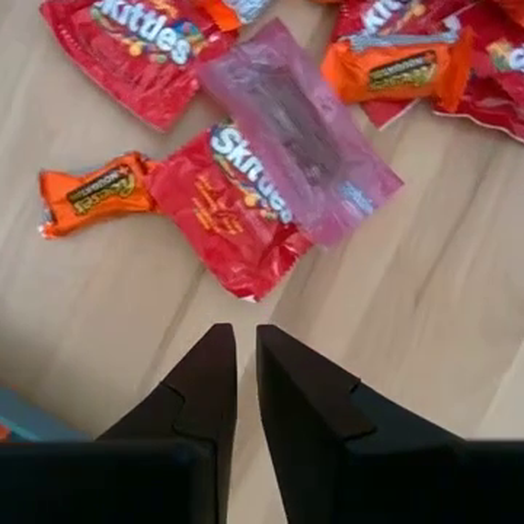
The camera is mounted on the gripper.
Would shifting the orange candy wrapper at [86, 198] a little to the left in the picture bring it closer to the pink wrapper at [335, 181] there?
no
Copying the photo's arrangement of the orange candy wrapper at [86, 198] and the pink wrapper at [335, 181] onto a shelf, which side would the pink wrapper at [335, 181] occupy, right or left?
right
